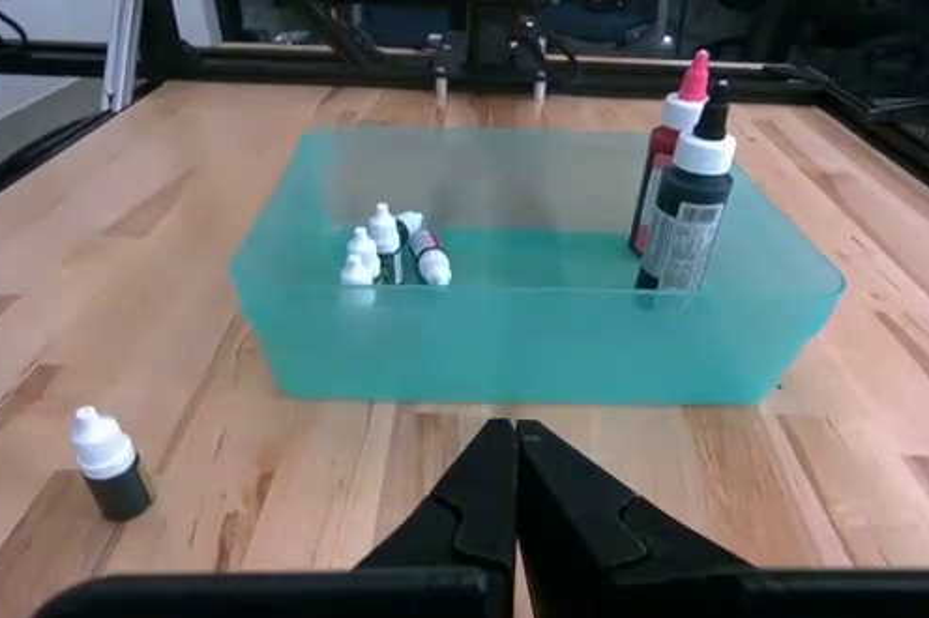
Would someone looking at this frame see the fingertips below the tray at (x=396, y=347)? Yes.
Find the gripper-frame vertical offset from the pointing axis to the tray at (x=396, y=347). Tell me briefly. It's 3.9 centimeters down in the gripper's frame.
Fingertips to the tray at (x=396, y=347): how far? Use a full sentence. Measured from the fingertips, the tray at (x=396, y=347) is 15.6 centimeters away.
